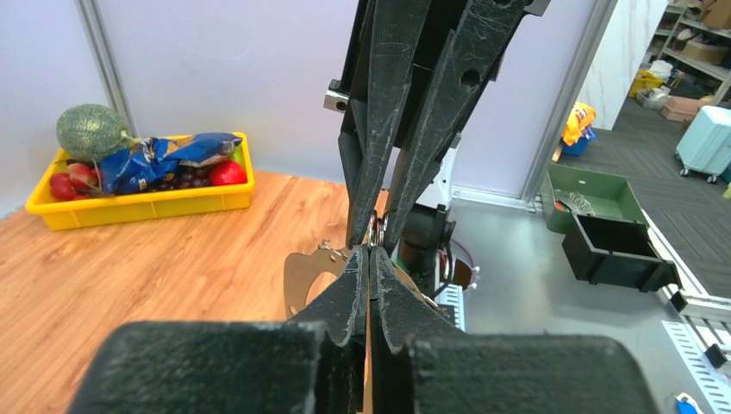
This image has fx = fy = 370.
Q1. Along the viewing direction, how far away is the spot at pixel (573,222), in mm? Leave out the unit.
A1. 721

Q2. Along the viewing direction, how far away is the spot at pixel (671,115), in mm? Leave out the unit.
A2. 4080

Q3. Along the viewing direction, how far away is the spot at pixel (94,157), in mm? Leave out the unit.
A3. 714

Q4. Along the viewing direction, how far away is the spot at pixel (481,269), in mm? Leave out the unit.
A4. 684

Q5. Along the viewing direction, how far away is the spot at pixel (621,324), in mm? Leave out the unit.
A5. 607

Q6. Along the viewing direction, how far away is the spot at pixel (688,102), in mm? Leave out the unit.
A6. 3976

